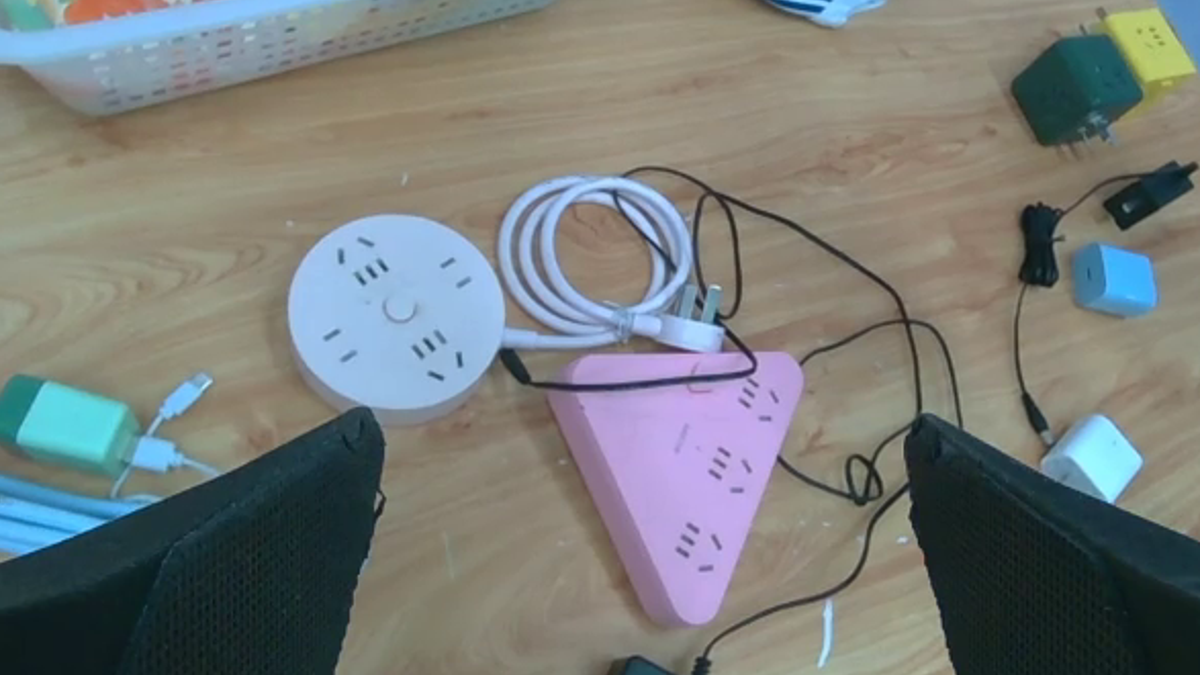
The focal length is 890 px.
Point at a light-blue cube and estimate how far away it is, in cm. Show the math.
Location: (1115, 279)
Edges: (1072, 279), (1156, 279)
Apparent size = 1156 - 1072 = 84 px
Actual size ≈ 5.4 cm
Distance from the camera = focal length * actual size / apparent size = 890 * 5.4 / 84 = 57.2 cm
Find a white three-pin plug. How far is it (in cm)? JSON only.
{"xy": [689, 318], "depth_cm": 46.7}
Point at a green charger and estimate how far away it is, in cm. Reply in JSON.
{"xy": [64, 422], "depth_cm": 34.6}
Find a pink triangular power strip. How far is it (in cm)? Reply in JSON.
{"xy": [689, 446], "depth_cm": 42.7}
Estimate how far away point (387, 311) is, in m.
0.415
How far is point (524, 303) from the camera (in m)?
0.465
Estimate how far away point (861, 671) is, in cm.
44.8
